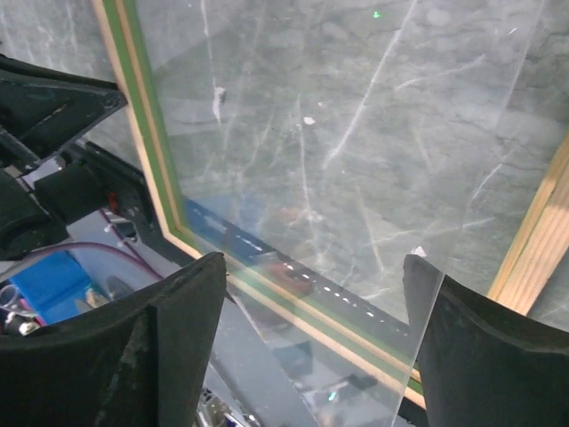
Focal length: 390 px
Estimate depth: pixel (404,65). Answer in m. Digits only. 0.180
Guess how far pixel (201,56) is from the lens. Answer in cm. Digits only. 27.5
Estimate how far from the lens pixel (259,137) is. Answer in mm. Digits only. 279
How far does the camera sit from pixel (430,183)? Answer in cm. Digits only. 20.3
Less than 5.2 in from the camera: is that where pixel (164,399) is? Yes
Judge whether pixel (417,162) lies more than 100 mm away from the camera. Yes
